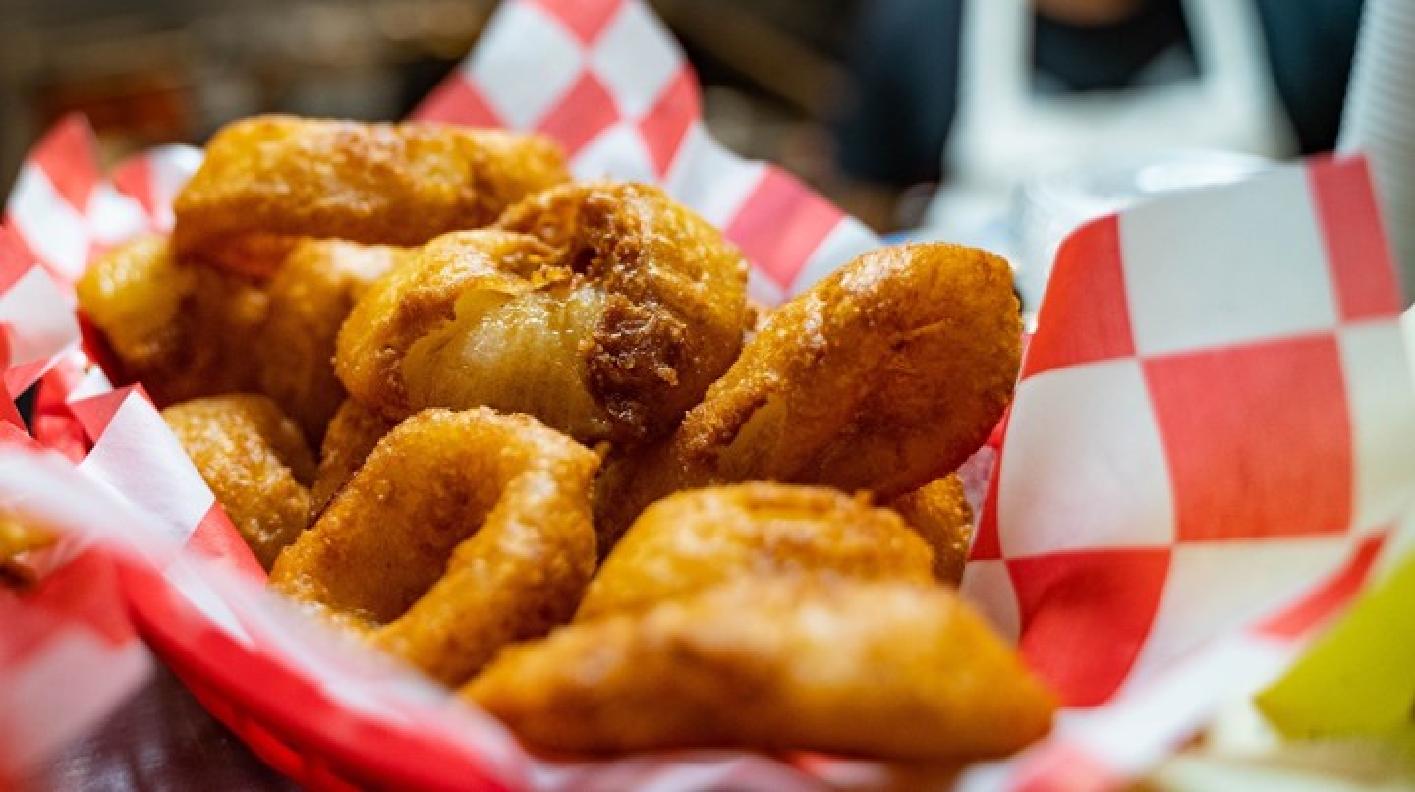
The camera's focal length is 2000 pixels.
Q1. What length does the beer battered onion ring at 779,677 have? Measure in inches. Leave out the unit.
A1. 3.0

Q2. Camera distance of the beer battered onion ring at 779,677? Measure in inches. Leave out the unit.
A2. 10.2

